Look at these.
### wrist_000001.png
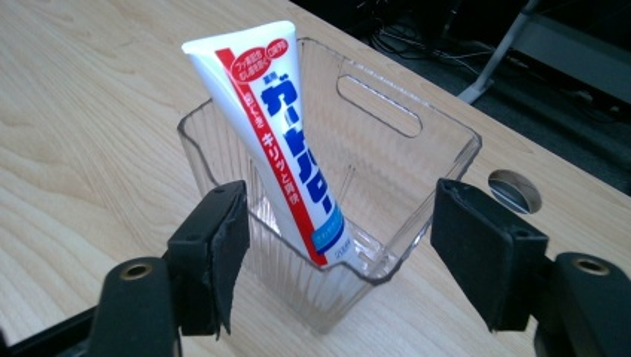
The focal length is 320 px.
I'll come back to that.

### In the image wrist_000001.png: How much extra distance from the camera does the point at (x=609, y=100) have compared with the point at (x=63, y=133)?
About 1.278 m.

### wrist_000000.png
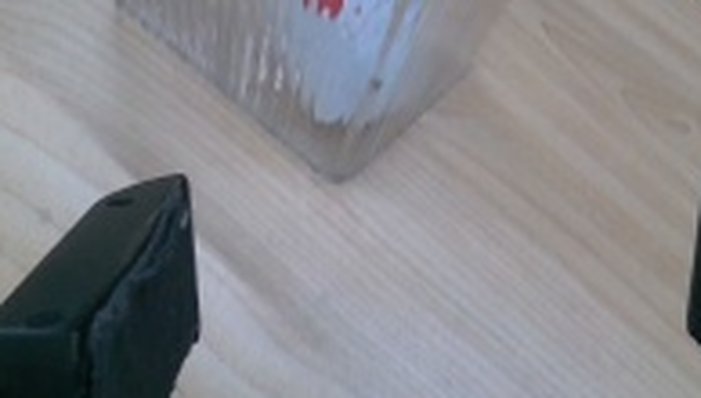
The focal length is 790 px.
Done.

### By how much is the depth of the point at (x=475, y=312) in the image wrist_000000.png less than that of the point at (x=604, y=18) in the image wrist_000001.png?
0.960 m.

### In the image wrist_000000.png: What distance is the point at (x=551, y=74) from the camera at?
About 0.278 m.

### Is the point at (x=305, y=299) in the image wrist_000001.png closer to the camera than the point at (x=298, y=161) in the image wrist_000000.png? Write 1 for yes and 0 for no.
1

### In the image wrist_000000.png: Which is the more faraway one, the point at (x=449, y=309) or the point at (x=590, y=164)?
The point at (x=590, y=164).

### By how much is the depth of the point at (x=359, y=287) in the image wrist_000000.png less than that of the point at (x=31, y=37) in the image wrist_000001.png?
0.096 m.

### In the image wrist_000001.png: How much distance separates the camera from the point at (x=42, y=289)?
About 0.188 m.

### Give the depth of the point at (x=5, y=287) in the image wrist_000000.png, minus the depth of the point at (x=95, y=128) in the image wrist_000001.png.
-0.061 m.

